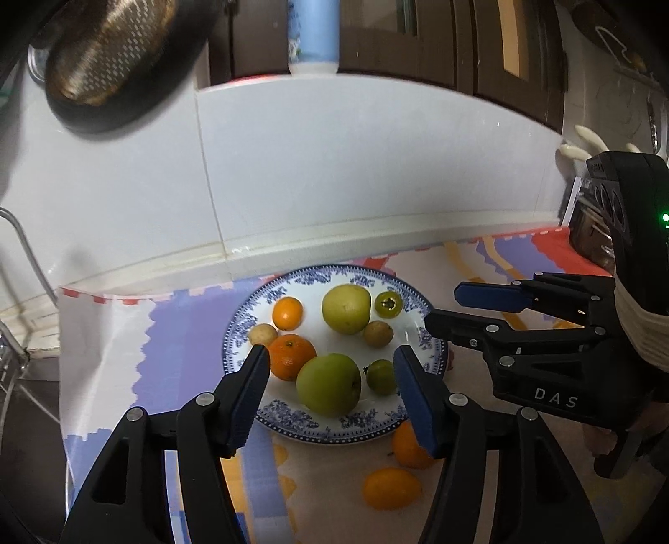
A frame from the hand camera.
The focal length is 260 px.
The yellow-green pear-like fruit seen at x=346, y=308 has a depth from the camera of 0.233 m.
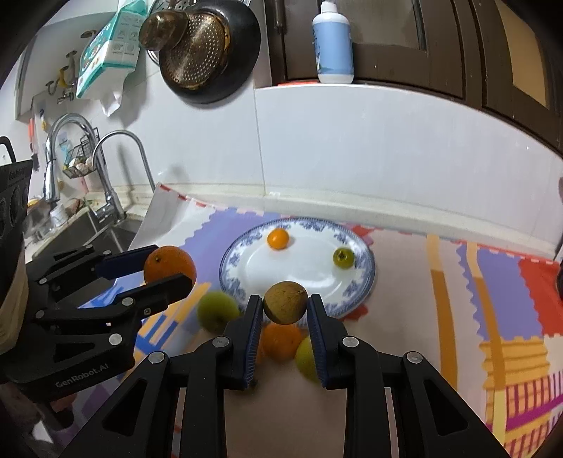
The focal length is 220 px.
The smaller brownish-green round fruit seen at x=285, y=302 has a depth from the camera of 0.115 m.
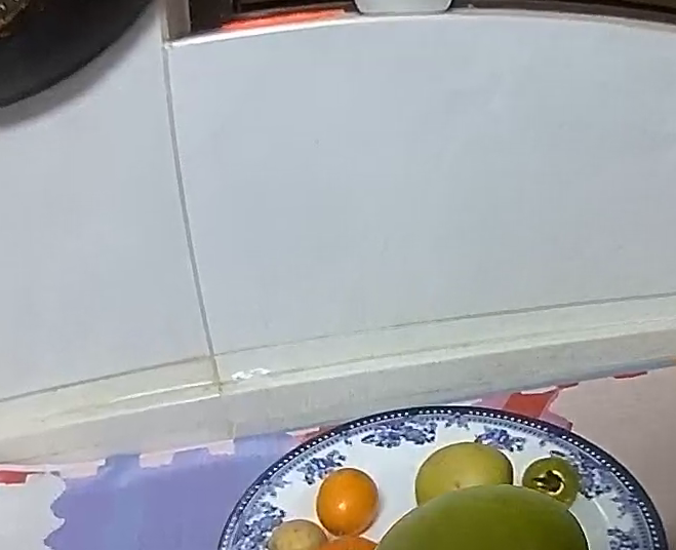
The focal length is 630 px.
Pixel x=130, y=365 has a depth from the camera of 0.375 m.
